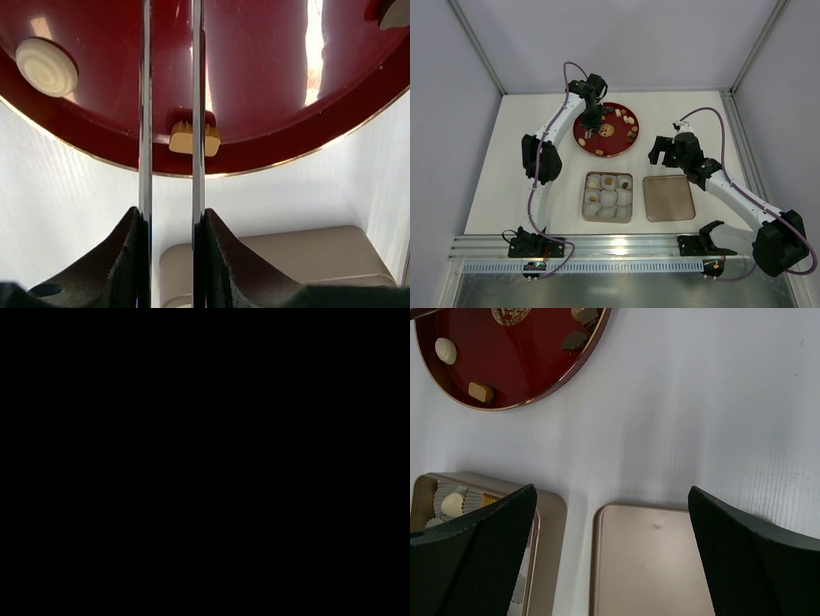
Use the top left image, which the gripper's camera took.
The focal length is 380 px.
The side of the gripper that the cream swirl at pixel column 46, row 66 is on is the left.
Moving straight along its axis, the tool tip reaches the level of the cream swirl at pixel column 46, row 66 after 10 cm.
